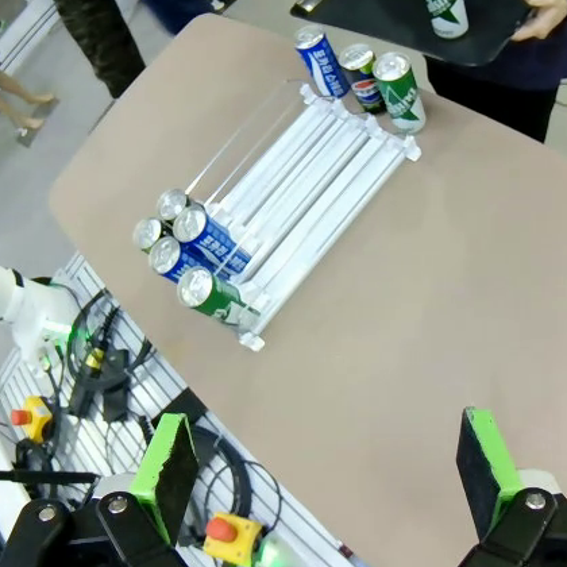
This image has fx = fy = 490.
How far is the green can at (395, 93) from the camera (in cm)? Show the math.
Real size ≈ 5.0 cm
Edge pixels: (383, 98), (417, 87)
Size in the image = √((417 − 383)² + (98 − 87)²) = 36 px
Distance = focal length × real size ÷ size in the image = 490 × 5.0 ÷ 36 = 68.1 cm
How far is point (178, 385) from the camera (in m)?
0.89
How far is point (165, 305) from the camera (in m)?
0.78
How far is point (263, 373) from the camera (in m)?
0.68
